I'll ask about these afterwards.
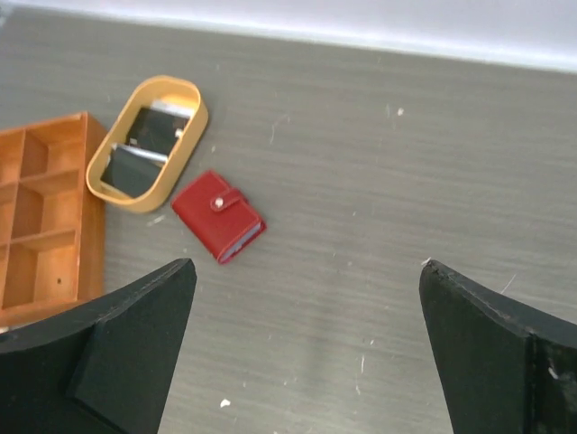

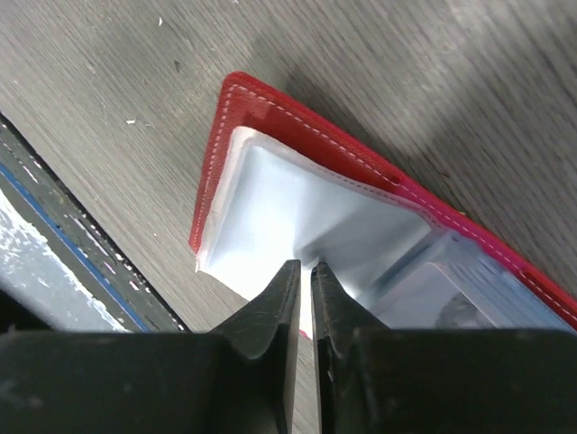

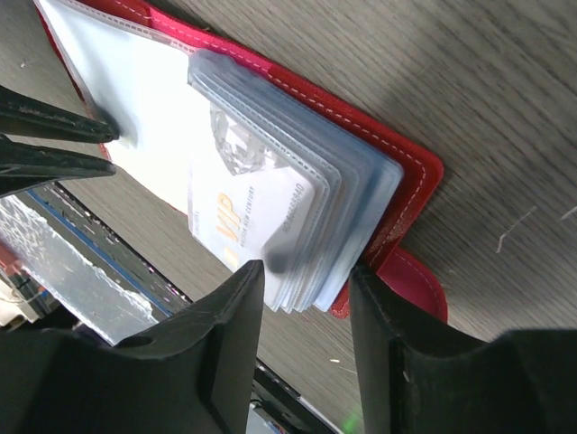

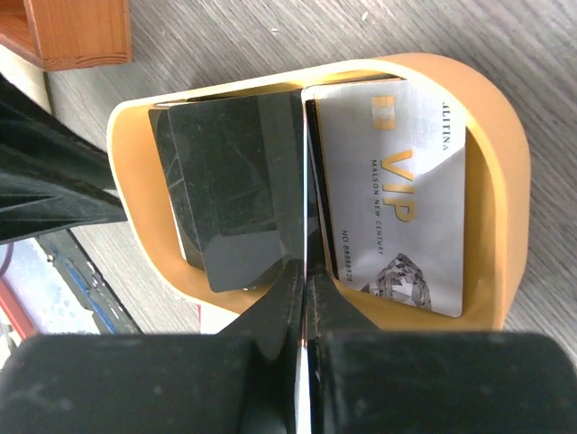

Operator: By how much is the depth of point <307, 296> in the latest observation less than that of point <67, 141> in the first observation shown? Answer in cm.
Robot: 46.4
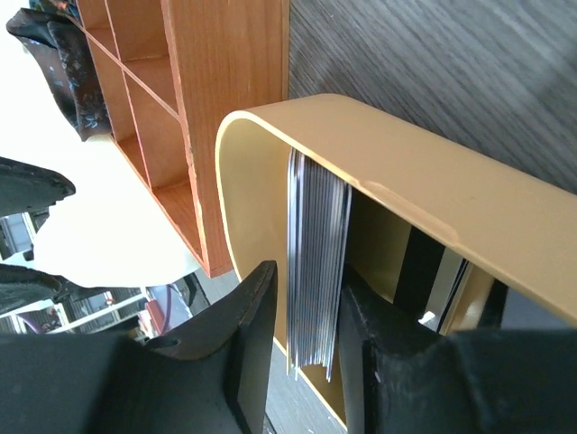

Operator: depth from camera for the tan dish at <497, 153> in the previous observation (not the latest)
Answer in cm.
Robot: 8.5
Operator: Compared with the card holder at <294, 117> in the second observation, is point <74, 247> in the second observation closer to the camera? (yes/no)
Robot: No
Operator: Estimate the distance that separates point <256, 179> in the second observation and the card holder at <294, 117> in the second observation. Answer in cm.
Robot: 2.5
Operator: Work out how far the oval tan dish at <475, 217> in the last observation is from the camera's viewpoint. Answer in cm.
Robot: 7.3
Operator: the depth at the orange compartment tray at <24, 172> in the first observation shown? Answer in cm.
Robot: 53.0
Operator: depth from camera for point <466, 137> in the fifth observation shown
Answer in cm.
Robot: 10.7
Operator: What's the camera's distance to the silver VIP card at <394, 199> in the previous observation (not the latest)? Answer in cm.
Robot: 13.7
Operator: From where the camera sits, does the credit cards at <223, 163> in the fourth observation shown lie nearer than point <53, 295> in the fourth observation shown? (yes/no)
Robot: Yes
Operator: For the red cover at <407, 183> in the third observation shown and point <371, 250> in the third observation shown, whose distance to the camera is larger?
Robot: point <371, 250> in the third observation shown
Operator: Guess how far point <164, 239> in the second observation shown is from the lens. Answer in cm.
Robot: 22.9
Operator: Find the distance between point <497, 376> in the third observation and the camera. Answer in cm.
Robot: 3.6
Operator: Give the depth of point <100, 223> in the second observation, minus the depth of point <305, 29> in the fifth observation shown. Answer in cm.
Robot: 11.9
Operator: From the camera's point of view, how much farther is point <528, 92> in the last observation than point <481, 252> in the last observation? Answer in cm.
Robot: 2.4
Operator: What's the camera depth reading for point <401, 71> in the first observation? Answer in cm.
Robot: 54.7
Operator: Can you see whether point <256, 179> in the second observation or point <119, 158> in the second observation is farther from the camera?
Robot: point <119, 158> in the second observation
